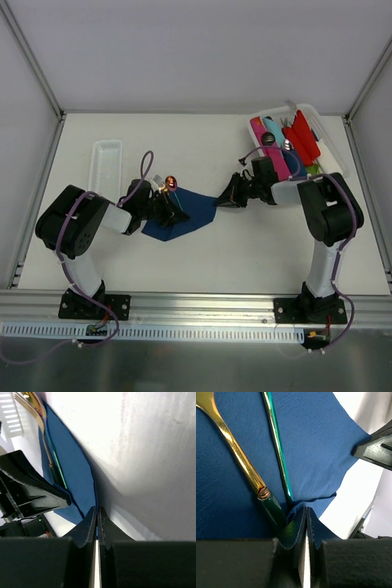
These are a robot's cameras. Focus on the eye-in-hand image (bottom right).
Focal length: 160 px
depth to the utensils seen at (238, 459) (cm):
8.4
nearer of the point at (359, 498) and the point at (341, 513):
point at (341, 513)
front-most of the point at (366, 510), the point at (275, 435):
point at (275, 435)
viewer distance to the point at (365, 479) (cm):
39.5
